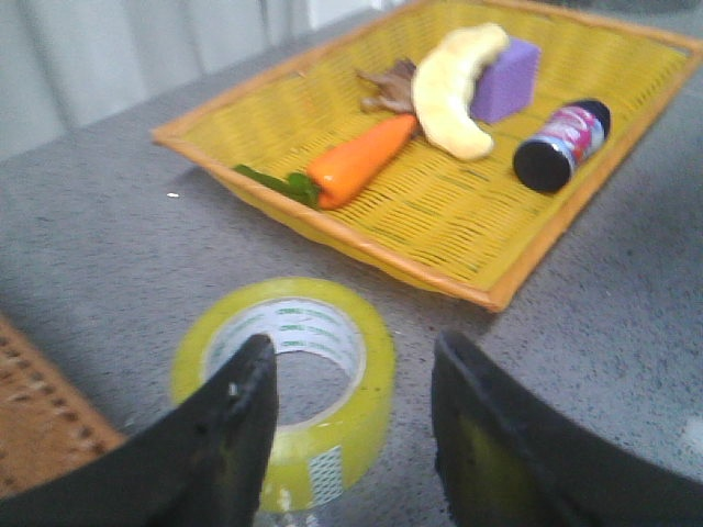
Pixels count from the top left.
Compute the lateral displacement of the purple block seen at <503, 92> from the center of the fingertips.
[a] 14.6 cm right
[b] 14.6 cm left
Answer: a
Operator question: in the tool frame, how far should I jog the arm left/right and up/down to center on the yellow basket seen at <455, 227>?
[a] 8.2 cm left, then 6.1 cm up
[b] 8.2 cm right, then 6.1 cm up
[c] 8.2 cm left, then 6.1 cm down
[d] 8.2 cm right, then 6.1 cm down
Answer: d
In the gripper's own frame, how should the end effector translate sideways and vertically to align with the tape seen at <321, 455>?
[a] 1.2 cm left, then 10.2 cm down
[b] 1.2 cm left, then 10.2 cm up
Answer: a
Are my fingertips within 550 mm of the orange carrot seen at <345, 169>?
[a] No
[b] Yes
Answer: b
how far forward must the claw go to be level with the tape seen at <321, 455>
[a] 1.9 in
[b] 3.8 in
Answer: b
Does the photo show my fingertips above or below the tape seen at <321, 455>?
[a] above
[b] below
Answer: a
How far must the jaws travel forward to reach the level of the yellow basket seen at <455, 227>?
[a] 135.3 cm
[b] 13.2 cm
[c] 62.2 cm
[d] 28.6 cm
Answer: d
